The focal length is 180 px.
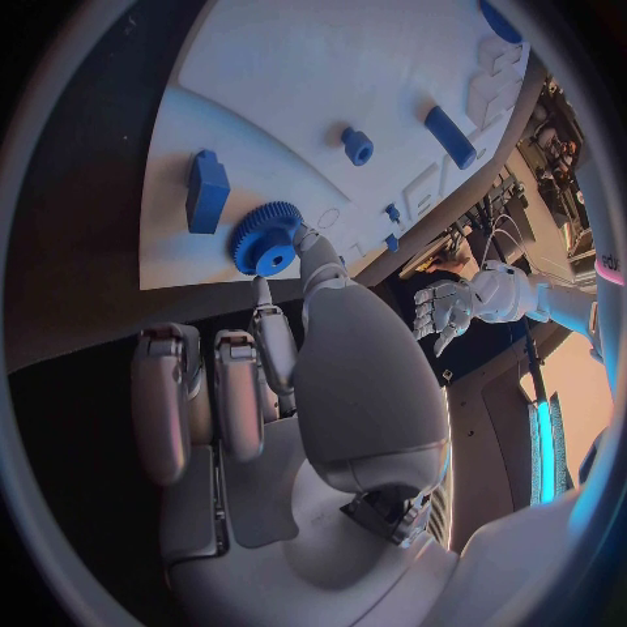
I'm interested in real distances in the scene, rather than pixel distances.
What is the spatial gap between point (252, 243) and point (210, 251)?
0.109ft

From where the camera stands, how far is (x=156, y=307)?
123 mm

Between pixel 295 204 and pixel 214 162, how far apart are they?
0.07 metres

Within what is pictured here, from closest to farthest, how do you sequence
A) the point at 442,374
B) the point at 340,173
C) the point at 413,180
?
the point at 340,173, the point at 413,180, the point at 442,374

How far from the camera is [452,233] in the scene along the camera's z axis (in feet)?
3.60

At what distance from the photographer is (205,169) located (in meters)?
0.05

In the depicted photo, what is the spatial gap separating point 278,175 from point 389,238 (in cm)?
25.5

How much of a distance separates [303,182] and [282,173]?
1.8 centimetres

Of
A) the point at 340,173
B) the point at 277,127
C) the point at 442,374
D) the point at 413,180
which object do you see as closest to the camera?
the point at 277,127

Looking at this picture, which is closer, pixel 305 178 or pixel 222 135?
pixel 222 135

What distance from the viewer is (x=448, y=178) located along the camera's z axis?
173mm

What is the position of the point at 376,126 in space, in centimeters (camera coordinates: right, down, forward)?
(3.9, -8.6, 7.5)

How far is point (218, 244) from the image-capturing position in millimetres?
113

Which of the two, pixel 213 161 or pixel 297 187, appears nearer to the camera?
pixel 213 161

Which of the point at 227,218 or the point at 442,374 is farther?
the point at 442,374

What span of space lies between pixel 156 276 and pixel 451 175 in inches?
13.58

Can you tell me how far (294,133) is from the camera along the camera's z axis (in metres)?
0.06

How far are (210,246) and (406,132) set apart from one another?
15.1 cm

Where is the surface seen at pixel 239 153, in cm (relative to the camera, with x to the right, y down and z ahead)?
(-3.3, -6.1, 6.8)

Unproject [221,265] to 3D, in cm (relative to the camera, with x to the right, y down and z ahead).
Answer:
(-7.2, -3.2, 13.4)

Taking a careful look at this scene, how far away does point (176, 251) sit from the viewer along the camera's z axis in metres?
0.09

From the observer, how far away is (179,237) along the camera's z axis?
8.6 centimetres

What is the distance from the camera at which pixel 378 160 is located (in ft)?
0.33
